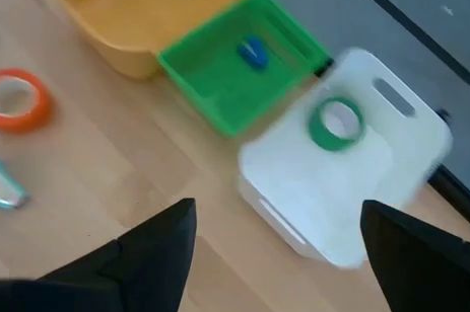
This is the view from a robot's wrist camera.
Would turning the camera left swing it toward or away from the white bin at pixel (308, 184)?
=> away from
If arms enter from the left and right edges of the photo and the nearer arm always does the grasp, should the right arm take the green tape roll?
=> yes
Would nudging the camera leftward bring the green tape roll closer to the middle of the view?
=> no
